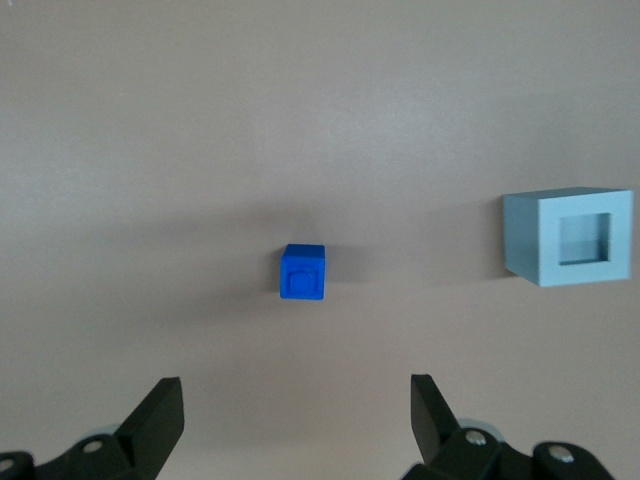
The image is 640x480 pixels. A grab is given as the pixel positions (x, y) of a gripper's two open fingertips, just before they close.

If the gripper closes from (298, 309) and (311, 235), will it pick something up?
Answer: Yes

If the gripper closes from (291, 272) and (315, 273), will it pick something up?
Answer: No

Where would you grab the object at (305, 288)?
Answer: [[272, 271], [334, 274]]

